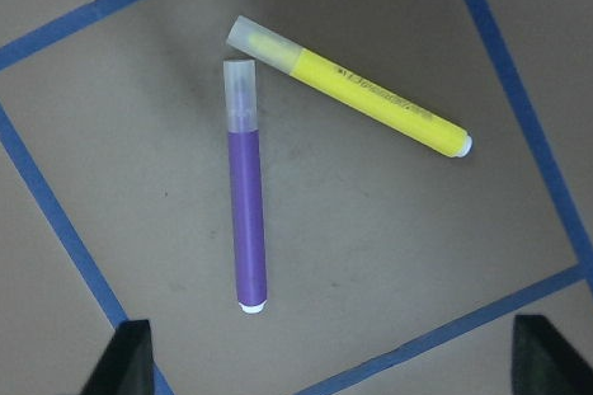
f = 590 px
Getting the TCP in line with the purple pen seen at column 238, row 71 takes 35 mm left and 66 mm up.
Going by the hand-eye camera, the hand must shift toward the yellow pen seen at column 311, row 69 up.
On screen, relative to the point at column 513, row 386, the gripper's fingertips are higher.
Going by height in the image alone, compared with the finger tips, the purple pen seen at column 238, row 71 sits higher.
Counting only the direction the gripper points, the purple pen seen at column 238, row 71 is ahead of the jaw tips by 135 mm.
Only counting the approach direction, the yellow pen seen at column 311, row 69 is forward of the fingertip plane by 132 mm.
